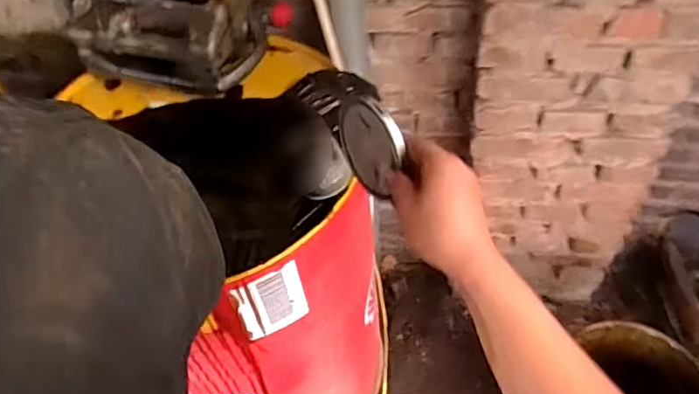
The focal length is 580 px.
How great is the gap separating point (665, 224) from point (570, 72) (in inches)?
24.42

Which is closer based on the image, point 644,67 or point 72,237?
point 72,237

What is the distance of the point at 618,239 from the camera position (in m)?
1.298

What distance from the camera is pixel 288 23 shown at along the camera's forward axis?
1046mm

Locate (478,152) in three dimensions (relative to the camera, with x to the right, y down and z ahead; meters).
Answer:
(0.255, -0.088, 1.147)

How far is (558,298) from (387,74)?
793 millimetres

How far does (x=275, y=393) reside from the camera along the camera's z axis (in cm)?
106.8

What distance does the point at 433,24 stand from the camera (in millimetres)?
1103

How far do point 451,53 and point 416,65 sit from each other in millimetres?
74

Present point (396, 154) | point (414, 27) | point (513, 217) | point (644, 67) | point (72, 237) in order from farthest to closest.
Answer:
point (513, 217) > point (414, 27) > point (644, 67) > point (396, 154) > point (72, 237)

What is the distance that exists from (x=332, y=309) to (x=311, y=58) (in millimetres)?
445

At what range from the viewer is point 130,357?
0.793ft

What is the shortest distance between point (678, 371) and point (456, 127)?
2.100ft

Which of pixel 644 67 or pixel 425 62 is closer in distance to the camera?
pixel 644 67

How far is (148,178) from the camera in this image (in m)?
0.271

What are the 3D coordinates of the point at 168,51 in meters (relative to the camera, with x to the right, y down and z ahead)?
(-0.280, -0.225, 0.905)

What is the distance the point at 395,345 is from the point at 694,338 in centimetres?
73.1

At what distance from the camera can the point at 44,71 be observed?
4.294 ft

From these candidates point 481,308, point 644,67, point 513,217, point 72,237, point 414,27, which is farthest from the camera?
point 513,217

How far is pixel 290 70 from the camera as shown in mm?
1046

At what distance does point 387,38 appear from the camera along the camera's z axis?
1.145m

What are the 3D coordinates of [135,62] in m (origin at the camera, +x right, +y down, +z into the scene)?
(-0.350, -0.221, 0.963)
